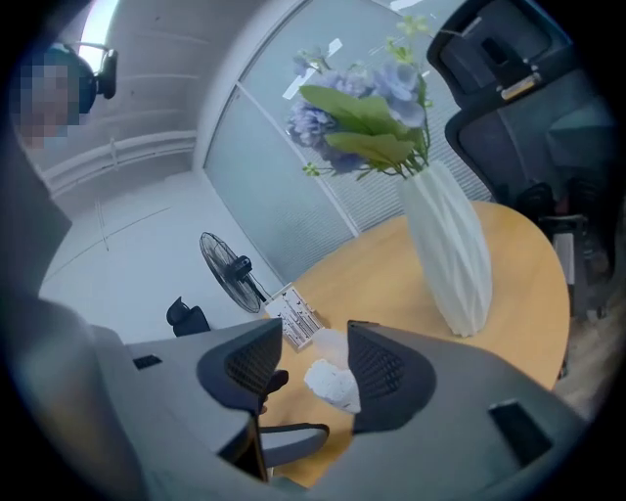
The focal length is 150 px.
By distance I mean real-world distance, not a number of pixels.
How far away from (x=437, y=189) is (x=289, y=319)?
36.0cm

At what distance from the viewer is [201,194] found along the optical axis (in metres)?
1.59

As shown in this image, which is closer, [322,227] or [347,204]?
[347,204]

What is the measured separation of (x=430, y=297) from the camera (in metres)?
0.22

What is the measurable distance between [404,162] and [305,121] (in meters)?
0.09

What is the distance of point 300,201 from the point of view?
110.1 cm

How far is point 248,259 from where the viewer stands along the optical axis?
1.20 meters

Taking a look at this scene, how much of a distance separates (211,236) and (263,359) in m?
1.07

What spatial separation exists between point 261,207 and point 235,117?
0.91 m

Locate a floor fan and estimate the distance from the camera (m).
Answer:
[227,266], 1.086 m

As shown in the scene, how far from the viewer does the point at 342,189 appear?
35.93 inches

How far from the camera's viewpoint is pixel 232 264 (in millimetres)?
1100

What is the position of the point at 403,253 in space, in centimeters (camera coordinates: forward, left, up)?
(41.0, -27.5, -2.3)

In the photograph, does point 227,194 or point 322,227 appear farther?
point 227,194

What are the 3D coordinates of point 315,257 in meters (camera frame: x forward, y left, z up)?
(1.295, -0.019, -0.101)

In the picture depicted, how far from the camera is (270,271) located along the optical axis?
168.9 cm

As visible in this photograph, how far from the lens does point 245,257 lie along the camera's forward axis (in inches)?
46.86

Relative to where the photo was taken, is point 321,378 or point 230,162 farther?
point 230,162
